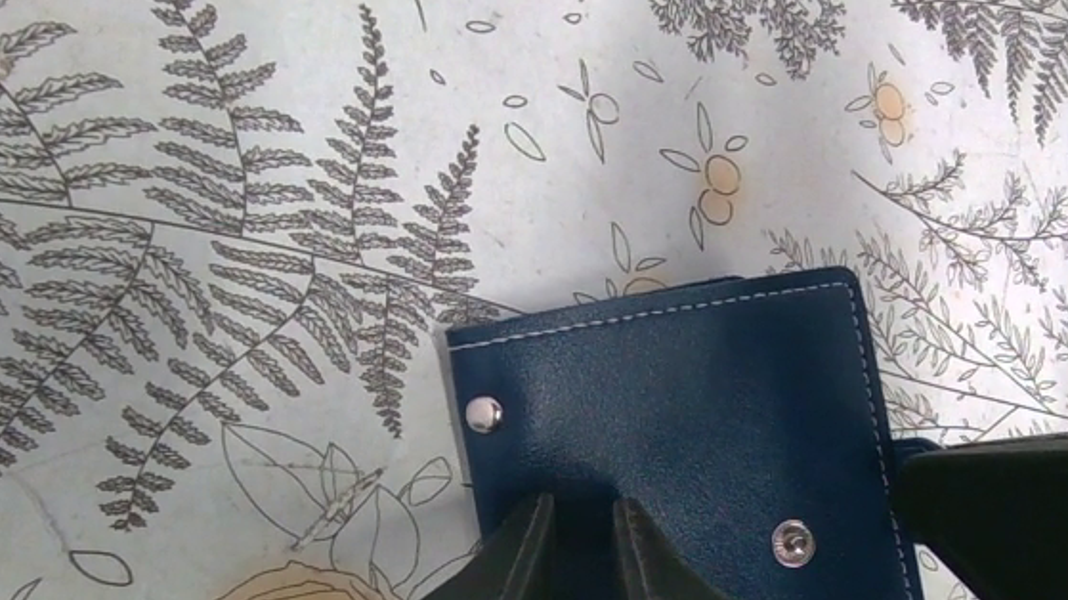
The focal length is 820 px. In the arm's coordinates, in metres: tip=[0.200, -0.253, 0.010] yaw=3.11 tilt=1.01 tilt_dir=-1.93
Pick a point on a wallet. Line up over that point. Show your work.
Wallet: at (684, 396)
Going straight down, the gripper lands at: (580, 516)
Error right in the picture ~ 0.017 m
Error up in the picture ~ 0.023 m
Picture right, in the arm's axes = (cos(yaw), sin(yaw)) = (cos(3.11), sin(3.11)) = (-1.000, 0.032)
Picture up, in the arm's axes = (-sin(yaw), cos(yaw)) = (-0.032, -1.000)
Move = error right * picture right + error up * picture up = 0.017 * (-1.000, 0.032) + 0.023 * (-0.032, -1.000) = (-0.018, -0.022) m
Target = tip + move = (0.200, -0.253) + (-0.018, -0.022) = (0.182, -0.275) m
Length of the move = sqrt((-0.018)**2 + (-0.022)**2) = 0.028 m
Lined up before moving (within 0.02 m)? 0.028 >= 0.02, so no
